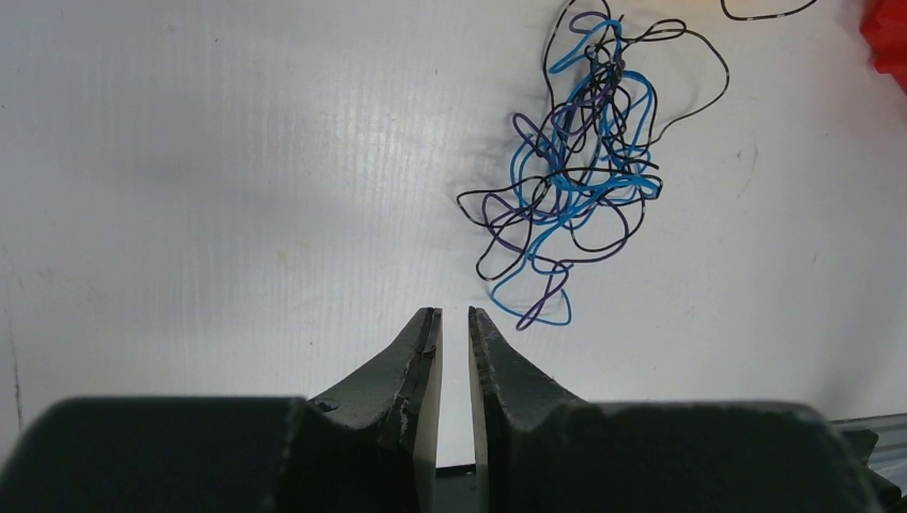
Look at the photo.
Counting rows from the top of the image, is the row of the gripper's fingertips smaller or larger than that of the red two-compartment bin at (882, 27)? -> Larger.
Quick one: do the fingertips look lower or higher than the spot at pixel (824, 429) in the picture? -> Higher.
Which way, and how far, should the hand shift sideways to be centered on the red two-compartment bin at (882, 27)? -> 27 centimeters right.
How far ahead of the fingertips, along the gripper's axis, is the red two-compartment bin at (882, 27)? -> 22 centimeters.
